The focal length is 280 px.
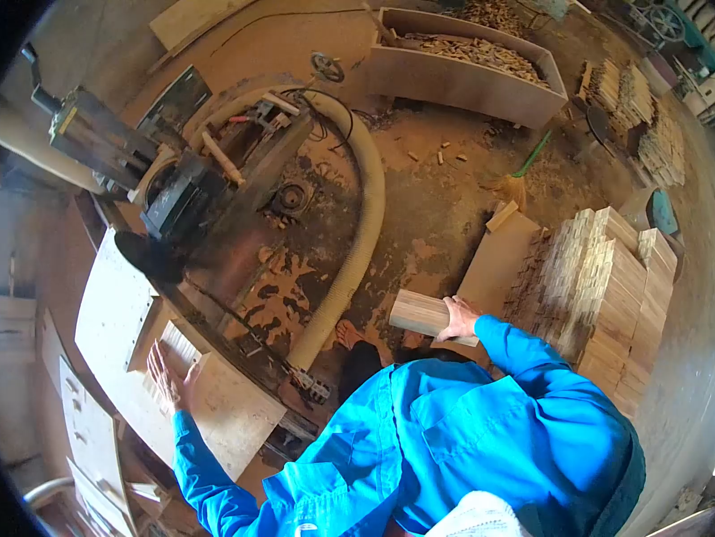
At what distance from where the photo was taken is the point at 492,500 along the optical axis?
13.6 centimetres

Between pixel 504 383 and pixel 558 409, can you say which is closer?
pixel 558 409

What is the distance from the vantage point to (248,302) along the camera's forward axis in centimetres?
148.3

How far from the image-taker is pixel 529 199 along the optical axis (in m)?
1.535

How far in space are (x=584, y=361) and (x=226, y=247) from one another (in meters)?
1.446

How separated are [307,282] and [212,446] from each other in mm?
1052

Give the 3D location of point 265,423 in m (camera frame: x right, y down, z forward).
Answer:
(-0.232, 0.372, 0.569)

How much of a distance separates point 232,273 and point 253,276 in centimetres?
15.8

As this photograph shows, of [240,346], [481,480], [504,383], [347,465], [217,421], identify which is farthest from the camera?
[240,346]

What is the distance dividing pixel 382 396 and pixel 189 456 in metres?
0.414

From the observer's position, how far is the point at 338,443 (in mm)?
317

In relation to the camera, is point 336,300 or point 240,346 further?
point 336,300

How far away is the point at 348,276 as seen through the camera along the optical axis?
147.5 centimetres

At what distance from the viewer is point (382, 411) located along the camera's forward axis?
0.365 m

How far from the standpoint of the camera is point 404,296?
761 millimetres

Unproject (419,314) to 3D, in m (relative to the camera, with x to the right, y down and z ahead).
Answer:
(0.165, 0.123, 0.722)

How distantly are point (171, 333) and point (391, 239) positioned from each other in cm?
123.2

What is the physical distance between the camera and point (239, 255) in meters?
1.264

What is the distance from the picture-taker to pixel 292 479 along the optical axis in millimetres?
244

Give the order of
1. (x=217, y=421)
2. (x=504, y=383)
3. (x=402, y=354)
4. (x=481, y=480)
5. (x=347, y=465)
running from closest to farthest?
(x=481, y=480)
(x=504, y=383)
(x=347, y=465)
(x=217, y=421)
(x=402, y=354)

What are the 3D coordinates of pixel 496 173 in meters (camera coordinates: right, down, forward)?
(0.893, -0.625, 1.557)

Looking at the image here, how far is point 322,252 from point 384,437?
50.46 inches
